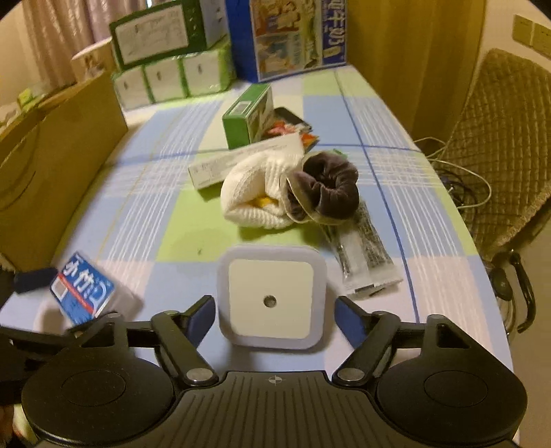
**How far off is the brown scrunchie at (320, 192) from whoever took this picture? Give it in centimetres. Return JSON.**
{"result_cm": 18}

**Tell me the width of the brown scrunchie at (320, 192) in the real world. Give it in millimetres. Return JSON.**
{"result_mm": 58}

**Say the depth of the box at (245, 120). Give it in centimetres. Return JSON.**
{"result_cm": 27}

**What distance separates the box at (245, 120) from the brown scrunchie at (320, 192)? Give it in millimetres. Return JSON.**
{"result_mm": 150}

